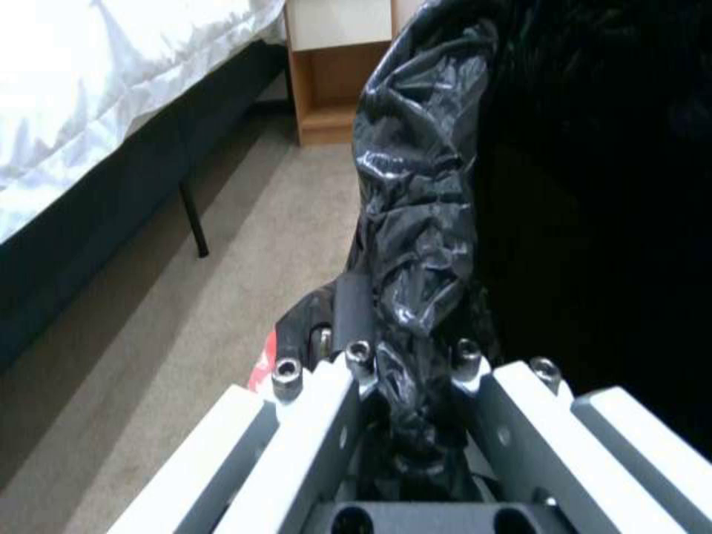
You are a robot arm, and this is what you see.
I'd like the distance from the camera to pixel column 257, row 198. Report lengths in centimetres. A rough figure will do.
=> 117
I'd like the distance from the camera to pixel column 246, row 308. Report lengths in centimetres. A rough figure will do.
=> 81
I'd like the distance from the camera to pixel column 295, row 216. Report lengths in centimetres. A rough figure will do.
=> 106
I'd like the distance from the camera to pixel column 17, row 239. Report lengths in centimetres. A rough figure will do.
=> 48
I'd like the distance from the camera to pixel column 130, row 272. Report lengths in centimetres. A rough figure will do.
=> 95
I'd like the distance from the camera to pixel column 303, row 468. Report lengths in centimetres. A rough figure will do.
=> 7
